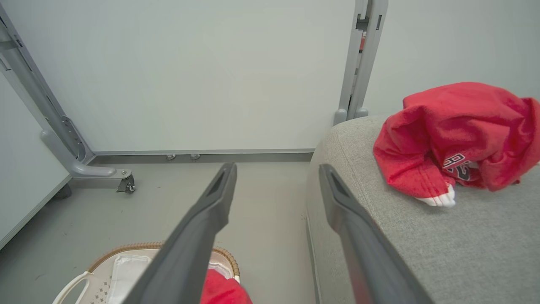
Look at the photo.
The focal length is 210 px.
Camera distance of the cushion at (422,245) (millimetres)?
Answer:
I'd estimate 199mm.
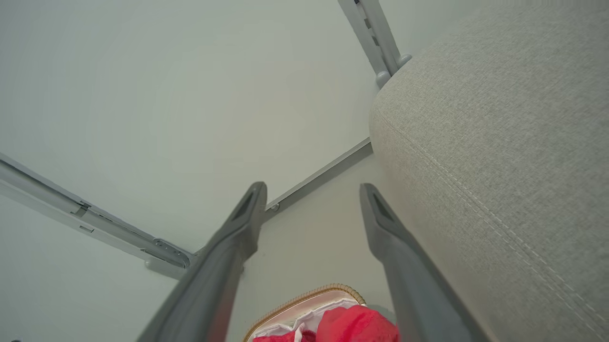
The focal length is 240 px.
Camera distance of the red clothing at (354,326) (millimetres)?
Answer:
I'd estimate 316mm.
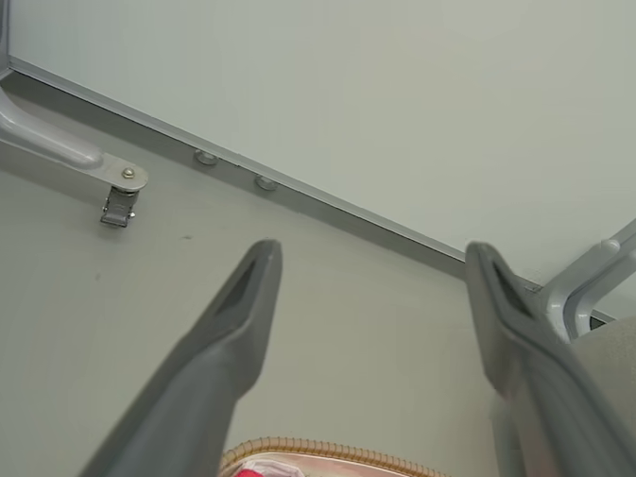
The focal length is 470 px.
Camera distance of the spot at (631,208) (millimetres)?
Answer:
I'd estimate 694mm.
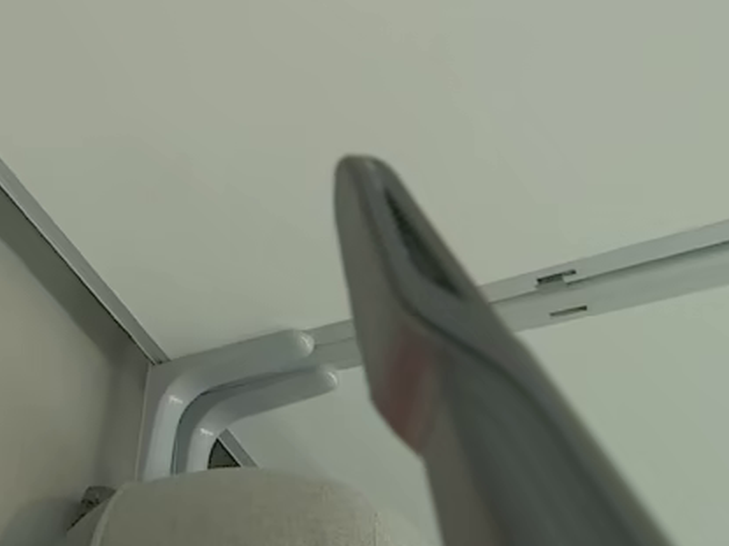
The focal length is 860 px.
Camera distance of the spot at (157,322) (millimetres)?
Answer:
I'd estimate 888mm.
